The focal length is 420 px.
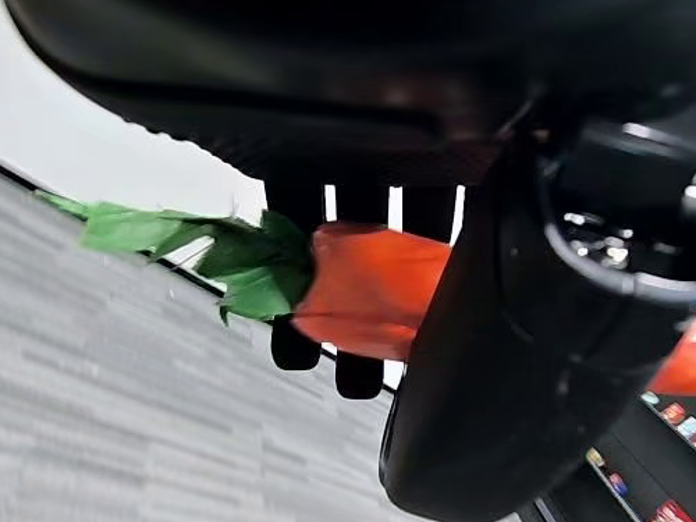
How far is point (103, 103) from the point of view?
0.212ft

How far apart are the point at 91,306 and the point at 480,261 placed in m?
1.468

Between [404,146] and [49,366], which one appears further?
[49,366]

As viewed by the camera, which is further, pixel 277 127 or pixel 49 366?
pixel 49 366

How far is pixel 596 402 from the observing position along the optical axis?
0.055 metres

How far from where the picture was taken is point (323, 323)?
0.119 meters

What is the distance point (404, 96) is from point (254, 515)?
125.3 cm

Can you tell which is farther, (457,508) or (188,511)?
(188,511)

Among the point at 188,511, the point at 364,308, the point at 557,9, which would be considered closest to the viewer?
the point at 557,9

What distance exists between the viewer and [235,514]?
1046mm

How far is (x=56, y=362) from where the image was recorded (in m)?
1.080

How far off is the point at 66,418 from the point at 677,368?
3.824ft

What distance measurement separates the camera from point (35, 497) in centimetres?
81.0

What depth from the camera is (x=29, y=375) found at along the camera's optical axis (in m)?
1.010

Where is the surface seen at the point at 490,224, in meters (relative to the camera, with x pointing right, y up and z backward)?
(0.021, 0.005, -0.059)

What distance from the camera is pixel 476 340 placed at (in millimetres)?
62

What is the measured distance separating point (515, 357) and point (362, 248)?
0.064 meters

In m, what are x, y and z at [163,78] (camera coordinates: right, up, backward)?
(-0.022, 0.022, -0.056)

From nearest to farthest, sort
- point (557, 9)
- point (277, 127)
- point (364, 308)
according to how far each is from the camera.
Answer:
point (557, 9) < point (277, 127) < point (364, 308)

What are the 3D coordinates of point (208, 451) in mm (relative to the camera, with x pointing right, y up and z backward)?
(-374, -517, -1155)

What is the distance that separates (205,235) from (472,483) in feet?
0.340

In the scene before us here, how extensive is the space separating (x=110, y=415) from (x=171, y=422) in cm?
15.2

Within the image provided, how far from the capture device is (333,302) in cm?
11.8
